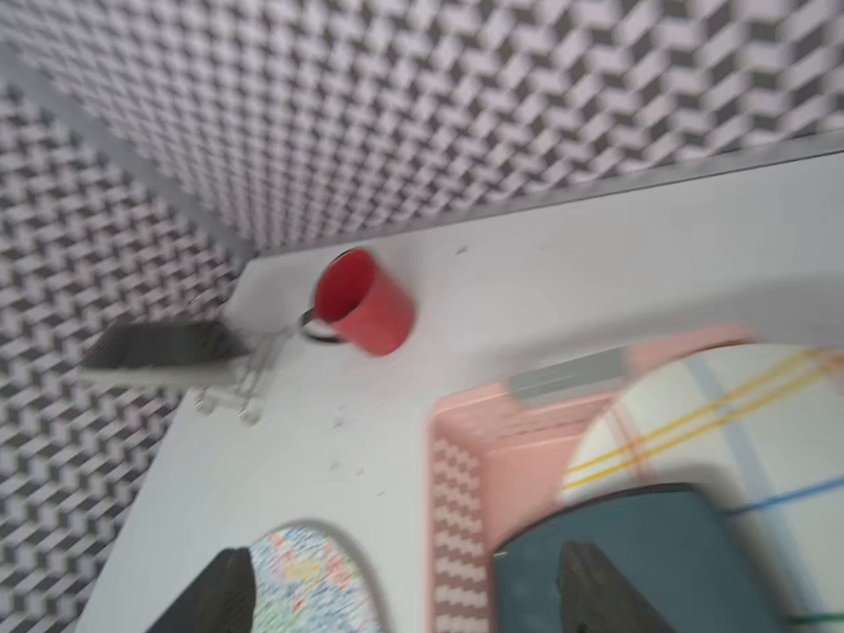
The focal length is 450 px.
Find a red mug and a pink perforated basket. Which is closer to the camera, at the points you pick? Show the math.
Red mug: at (365, 307), depth: about 45.6 cm
Pink perforated basket: at (500, 442), depth: about 35.4 cm
Comparison: 35.4 < 45.6
Closer: pink perforated basket
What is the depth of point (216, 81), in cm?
52.1
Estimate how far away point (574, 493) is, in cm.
28.8
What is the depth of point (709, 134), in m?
0.37
